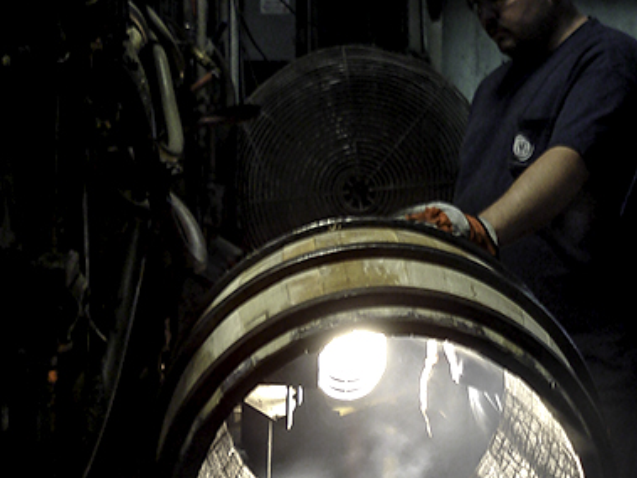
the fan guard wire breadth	76 centimetres
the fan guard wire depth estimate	372 centimetres
